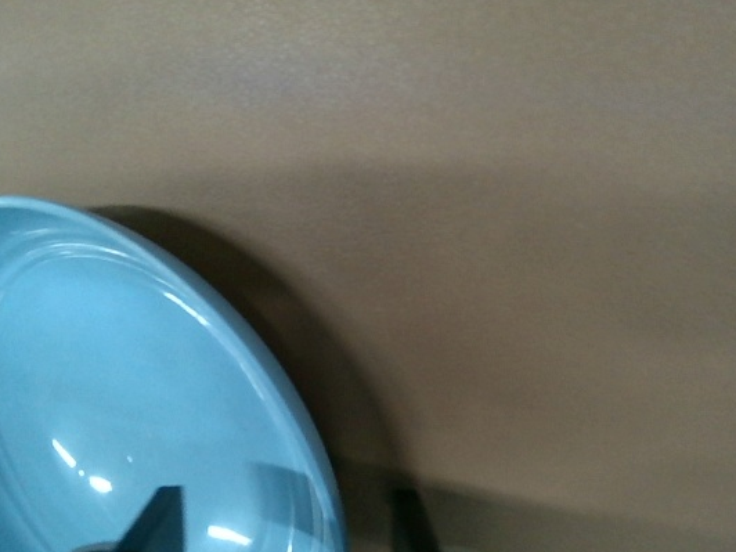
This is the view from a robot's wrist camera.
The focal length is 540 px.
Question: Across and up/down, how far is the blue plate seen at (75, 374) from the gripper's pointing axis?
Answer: Left 3.1 inches, up 1.4 inches

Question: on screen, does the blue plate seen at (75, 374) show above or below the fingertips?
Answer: Above

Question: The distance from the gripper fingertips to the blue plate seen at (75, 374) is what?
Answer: About 3.7 inches

